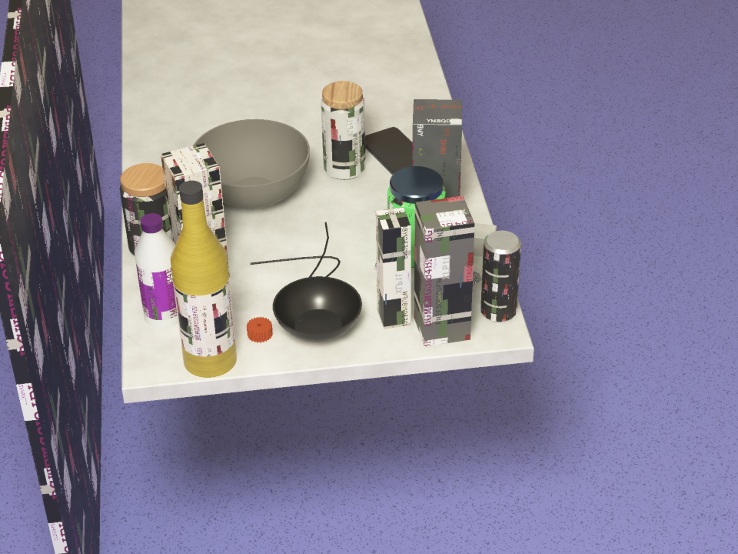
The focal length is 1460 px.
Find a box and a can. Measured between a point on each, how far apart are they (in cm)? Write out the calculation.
Box: at (393, 267), depth ≈ 205.1 cm
Can: at (500, 275), depth ≈ 206.8 cm
Offset across the image ≈ 15.2 cm
Depth offset = 206.8 - 205.1 = 1.7 cm
Total distance = √(offset across the image² + depth offset²) = √(15.2² + 1.7²) = 15.3 cm
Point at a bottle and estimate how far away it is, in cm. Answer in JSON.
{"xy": [155, 273], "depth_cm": 206.5}
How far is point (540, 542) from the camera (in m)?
2.64
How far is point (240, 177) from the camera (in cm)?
241.2
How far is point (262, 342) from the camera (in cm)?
210.3
